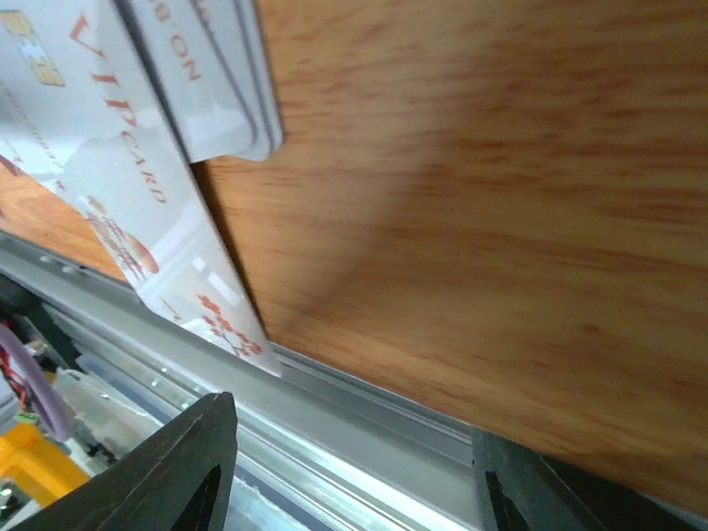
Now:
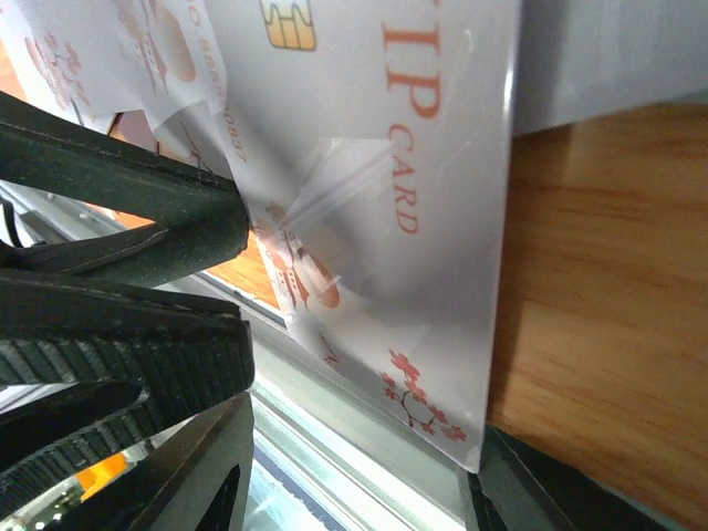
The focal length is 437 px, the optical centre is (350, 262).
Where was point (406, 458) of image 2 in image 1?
[282, 405]
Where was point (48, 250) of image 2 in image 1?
out of view
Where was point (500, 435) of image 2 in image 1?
on the gripper
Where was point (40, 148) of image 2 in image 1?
out of view
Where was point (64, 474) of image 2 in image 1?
moved
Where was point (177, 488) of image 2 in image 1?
on the gripper
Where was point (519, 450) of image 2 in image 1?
on the gripper
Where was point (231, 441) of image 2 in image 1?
on the gripper
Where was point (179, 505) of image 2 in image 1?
on the gripper
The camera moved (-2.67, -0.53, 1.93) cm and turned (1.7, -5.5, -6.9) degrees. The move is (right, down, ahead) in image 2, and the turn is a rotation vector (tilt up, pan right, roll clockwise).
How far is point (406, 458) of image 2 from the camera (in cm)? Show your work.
Same point in image 1: (282, 405)
Lens distortion: small
Corrected for the turn = (282, 405) rotated by (-1.7, 5.5, 6.9) degrees = (307, 411)
Parallax in x = 307 - 406 = -99 px
Pixels from centre = 307 - 350 = -43 px
Depth = (focal length · move right - pixels from centre · move ahead) / parallax = (437 · (-2.67) - (-43) · 1.93) / (-99) = (-1166.79 - (-82.99)) / (-99) = -1083.8 / (-99) = 10.9 cm
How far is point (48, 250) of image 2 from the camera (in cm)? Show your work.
Same point in image 1: out of view, so can't triangulate
Estimated depth ≈ 10.3 cm
